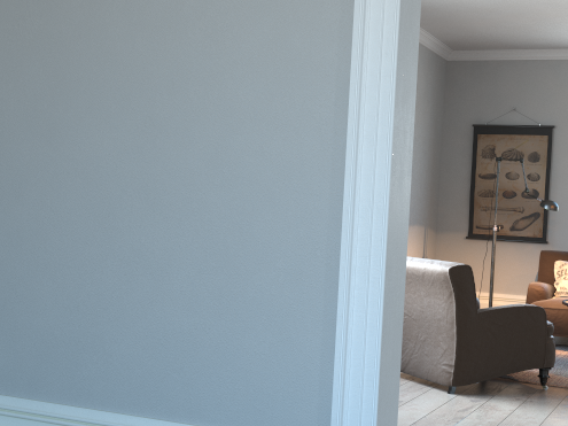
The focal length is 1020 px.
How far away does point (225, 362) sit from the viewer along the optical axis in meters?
3.22

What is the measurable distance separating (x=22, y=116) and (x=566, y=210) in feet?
23.9

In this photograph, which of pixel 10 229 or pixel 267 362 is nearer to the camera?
pixel 267 362

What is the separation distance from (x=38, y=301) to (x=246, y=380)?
825mm

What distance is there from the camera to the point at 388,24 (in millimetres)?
3018

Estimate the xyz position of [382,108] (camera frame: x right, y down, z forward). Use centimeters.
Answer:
(29, -31, 302)

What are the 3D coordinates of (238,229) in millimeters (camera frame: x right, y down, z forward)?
(-146, 51, 3211)

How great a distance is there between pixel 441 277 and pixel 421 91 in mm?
3651

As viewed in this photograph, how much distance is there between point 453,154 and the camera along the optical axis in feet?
33.7

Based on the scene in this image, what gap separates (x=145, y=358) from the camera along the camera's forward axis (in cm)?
333

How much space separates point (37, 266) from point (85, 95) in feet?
2.02

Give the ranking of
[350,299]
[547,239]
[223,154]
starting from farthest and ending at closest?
[547,239]
[223,154]
[350,299]

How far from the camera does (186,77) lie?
10.8 ft

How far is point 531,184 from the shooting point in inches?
391

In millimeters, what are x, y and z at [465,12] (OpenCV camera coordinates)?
(1465, -1625, 8303)

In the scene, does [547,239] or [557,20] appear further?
[547,239]

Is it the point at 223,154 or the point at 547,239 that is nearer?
the point at 223,154

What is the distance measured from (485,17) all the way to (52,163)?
5766 millimetres

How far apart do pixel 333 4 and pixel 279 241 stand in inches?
29.3

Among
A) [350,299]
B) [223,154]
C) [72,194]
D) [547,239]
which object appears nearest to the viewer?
[350,299]

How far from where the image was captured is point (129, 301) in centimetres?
336

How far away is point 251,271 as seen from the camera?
3190 mm

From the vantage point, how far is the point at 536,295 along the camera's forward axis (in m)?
8.80
